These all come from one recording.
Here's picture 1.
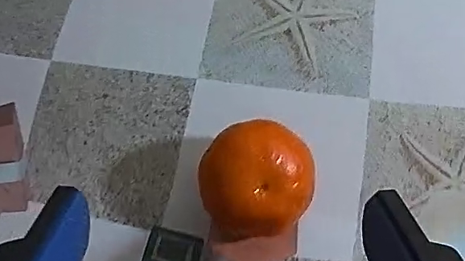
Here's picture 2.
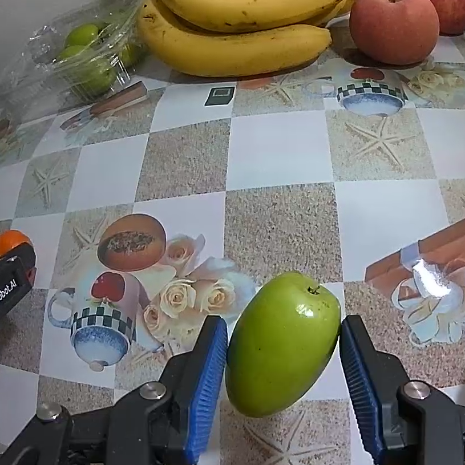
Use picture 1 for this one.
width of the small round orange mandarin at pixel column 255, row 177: 3.6 centimeters
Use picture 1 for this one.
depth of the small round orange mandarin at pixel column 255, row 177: 14.1 centimeters
